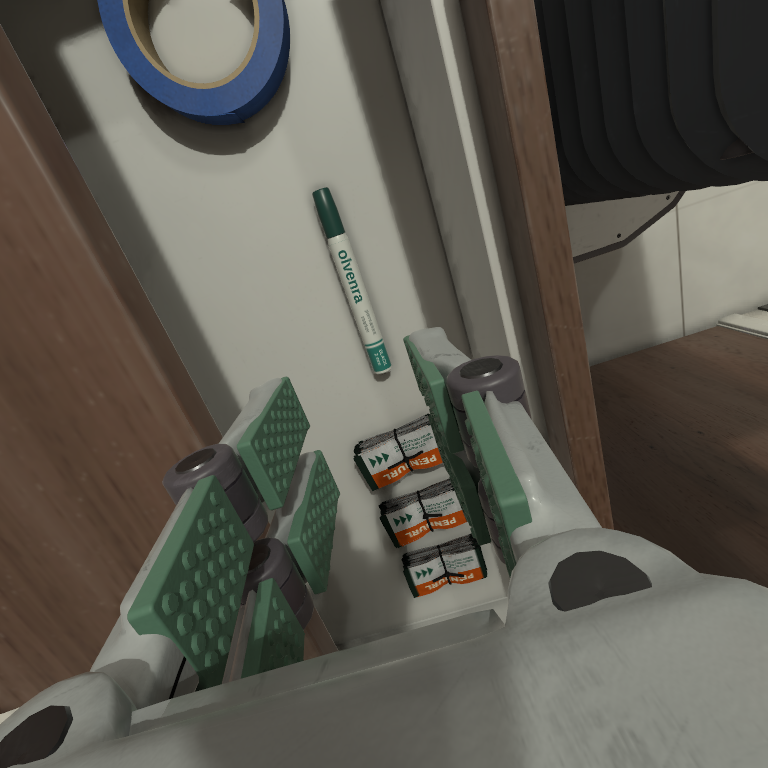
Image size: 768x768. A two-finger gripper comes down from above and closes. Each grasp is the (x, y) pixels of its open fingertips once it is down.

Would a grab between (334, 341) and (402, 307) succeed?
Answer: Yes

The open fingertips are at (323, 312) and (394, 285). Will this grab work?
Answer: Yes

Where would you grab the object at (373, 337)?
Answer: [[332, 293], [376, 278]]

